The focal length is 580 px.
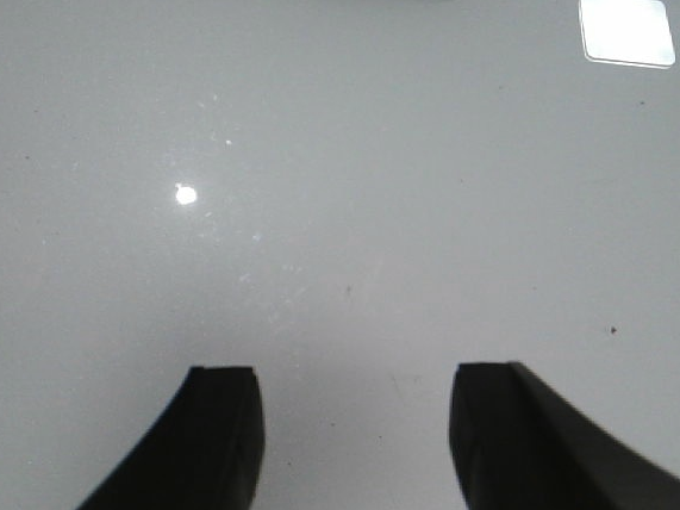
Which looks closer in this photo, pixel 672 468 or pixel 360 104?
pixel 672 468

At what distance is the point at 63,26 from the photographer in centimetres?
41.5

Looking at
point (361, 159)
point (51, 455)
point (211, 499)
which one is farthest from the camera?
point (361, 159)

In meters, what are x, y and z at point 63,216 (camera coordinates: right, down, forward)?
(-0.163, -0.023, 0.350)

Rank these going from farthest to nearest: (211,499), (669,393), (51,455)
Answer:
(669,393)
(51,455)
(211,499)

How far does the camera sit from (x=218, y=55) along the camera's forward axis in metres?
0.41

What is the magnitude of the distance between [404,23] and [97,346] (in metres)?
0.30

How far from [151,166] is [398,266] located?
16.6 cm

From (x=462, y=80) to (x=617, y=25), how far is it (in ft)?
0.44

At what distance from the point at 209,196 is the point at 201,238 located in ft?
0.10

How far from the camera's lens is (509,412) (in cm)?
9.8

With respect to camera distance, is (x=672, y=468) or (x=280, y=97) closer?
(x=672, y=468)

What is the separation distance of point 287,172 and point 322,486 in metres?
0.19

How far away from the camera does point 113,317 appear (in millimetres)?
324

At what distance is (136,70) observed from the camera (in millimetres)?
400

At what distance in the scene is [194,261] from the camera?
341 mm

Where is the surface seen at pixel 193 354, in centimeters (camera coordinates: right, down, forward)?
(-7.9, 5.3, 31.7)

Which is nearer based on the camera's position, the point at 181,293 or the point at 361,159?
the point at 181,293

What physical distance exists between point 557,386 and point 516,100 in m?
0.20

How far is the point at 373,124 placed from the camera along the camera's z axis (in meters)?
0.39

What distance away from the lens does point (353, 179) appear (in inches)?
14.55

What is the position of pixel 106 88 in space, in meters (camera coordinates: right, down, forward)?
(-0.155, -0.110, 0.392)

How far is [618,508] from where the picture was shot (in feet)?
0.23
